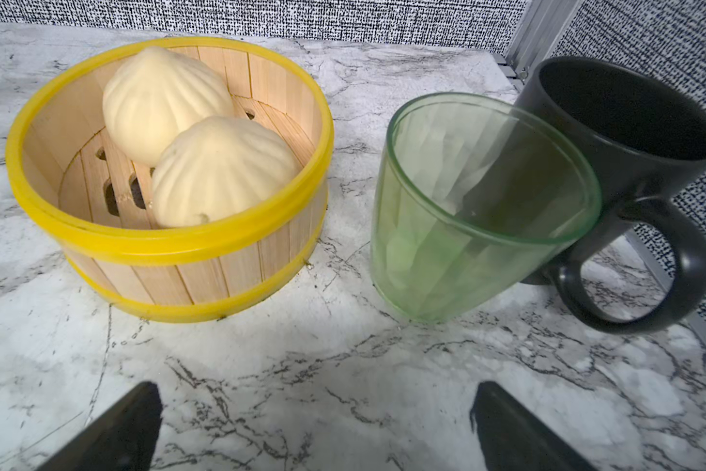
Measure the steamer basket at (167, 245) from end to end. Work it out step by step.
Actual size ≈ 14.3 cm
Edge pixels: (9, 179), (326, 179)
Size in pixels = 326 - 9 = 317 px
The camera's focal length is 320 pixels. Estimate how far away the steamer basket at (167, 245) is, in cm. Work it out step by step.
Depth = focal length · actual size / size in pixels = 320 · 14.3 / 317 = 14.4 cm
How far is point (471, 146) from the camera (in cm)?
17.5
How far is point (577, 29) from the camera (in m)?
0.34
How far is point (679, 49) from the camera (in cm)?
27.7
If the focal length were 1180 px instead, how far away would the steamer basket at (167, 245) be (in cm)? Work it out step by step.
Depth = focal length · actual size / size in pixels = 1180 · 14.3 / 317 = 53.2 cm
